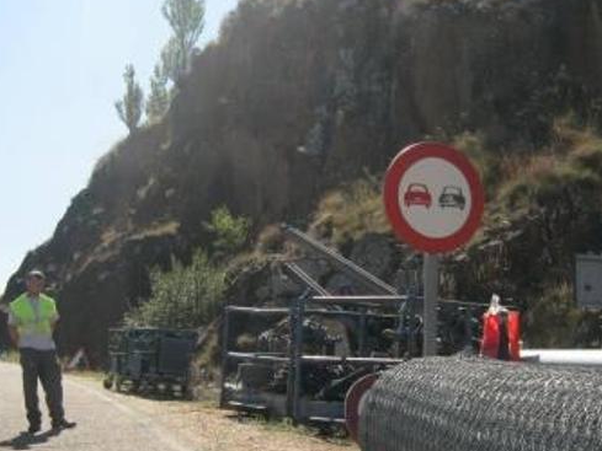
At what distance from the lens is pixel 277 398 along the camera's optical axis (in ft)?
42.5

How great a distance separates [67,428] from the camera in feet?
40.0

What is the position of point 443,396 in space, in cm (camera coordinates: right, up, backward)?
(83, -99, -590)

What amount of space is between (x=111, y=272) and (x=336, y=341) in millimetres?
33426

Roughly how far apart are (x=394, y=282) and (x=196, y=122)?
22806mm

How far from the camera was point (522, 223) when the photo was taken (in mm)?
21924

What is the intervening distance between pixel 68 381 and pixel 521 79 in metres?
14.9

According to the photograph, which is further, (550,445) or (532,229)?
(532,229)

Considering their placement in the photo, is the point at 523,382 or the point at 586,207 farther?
the point at 586,207

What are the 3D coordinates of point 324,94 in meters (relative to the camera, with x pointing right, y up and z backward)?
(0.86, 4.78, -37.46)

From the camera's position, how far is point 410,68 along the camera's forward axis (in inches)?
1282

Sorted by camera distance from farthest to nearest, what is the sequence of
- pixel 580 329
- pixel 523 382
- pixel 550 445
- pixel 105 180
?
pixel 105 180 → pixel 580 329 → pixel 523 382 → pixel 550 445

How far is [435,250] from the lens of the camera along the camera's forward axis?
802cm

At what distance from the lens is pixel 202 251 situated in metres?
36.1

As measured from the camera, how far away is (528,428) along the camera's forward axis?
4.62 metres

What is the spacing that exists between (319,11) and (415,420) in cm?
3439

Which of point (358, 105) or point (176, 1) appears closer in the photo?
point (358, 105)

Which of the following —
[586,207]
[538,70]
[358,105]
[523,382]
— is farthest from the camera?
[358,105]

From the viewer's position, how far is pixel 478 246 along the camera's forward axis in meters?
22.3

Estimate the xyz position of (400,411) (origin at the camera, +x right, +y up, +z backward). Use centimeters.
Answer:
(64, -119, -650)

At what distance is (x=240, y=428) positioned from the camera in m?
12.3

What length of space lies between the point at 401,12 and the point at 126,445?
82.5 ft

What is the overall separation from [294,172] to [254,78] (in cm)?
637
